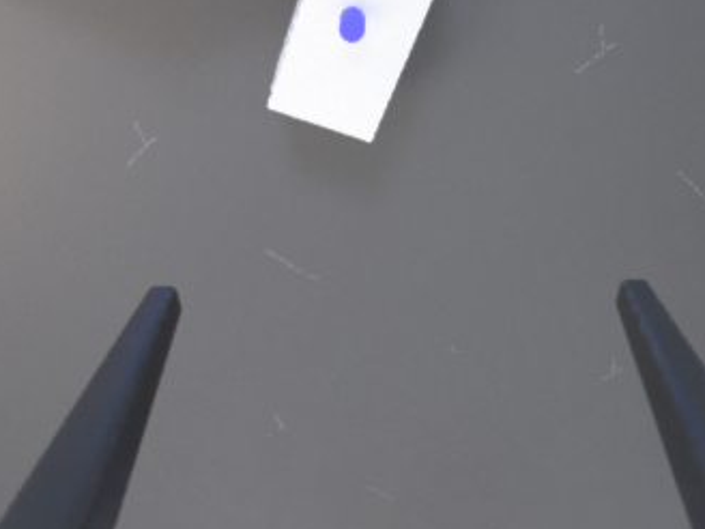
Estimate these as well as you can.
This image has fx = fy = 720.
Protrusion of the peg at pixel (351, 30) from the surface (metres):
0.010m
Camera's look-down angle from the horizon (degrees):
51 deg
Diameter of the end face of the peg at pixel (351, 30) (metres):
0.009m
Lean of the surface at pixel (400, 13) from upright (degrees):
90 deg
